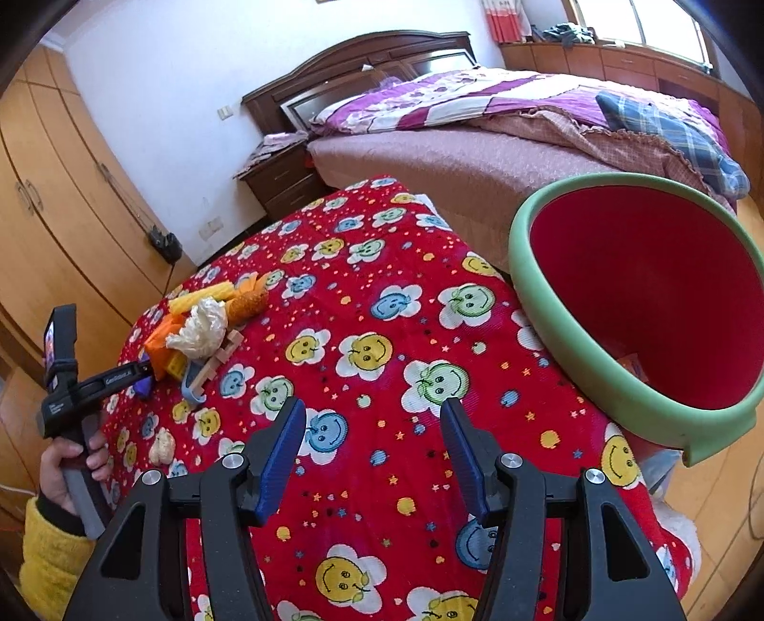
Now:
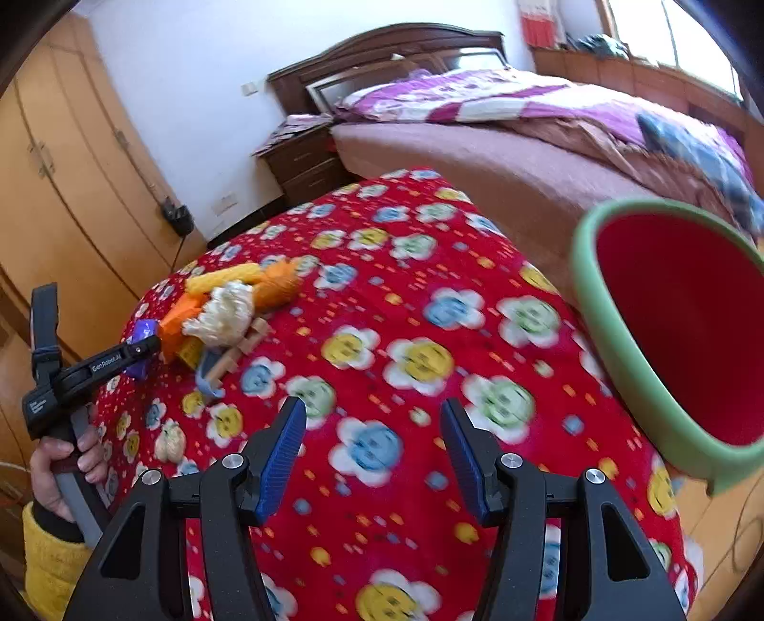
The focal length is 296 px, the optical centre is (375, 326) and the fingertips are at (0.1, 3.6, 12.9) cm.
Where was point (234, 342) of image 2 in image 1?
[212, 352]
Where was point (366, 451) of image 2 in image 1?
[319, 435]
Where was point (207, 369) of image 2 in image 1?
[191, 379]
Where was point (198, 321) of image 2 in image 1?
[179, 335]
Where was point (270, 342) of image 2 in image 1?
[243, 350]
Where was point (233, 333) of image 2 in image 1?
[210, 344]
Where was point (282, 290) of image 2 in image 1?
[251, 302]
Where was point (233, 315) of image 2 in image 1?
[208, 328]
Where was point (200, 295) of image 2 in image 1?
[180, 313]
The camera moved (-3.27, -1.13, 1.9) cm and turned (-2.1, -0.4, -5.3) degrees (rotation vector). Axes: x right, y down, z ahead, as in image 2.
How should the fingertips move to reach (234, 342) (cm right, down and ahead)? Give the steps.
Match in image 1: (212, 352)
Lens distortion: too large to triangulate
Estimated depth ≈ 22.2 cm
Right of the camera ≈ -11.5 cm
Down from the camera ≈ 1.3 cm
Offset = (right, down, depth) - fingertips = (-11.5, 1.3, 22.2) - (0.1, 3.6, 12.9) = (-11.6, -2.3, 9.3) cm
Would closing now pinch that exact spot? no
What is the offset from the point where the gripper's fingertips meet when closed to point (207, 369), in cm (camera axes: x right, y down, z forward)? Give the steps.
Match in image 1: (191, 379)
Lens distortion: significant, but it mostly cancels in the depth
Corrected for the turn = (191, 379) rotated by (2.1, 0.4, 5.3) degrees = (191, 351)
Shift in y = 351 - 369 = -18 px
Pixels from centre = 351 - 326 = 25 px
Depth = (focal length * move down - pixels from centre * move ahead) / shift = (296 * (-1.13) - 25 * 1.9) / (-18) = (-334.48 - 47.5) / (-18) = -381.98 / (-18) = 21.2 cm
Right of the camera ≈ -13.8 cm
Down from the camera ≈ 3.5 cm
Offset = (right, down, depth) - fingertips = (-13.8, 3.5, 21.2) - (0.1, 3.6, 12.9) = (-13.9, -0.1, 8.3) cm
Would closing now pinch that exact spot? no
